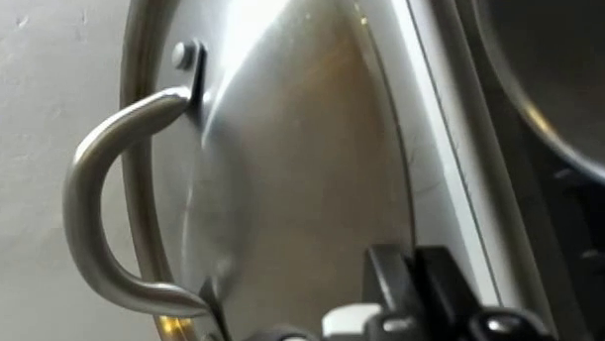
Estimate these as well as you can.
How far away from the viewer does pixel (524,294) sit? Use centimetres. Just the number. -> 52.3
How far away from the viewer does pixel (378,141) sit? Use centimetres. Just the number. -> 18.0
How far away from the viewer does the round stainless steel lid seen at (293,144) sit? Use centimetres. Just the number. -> 20.8
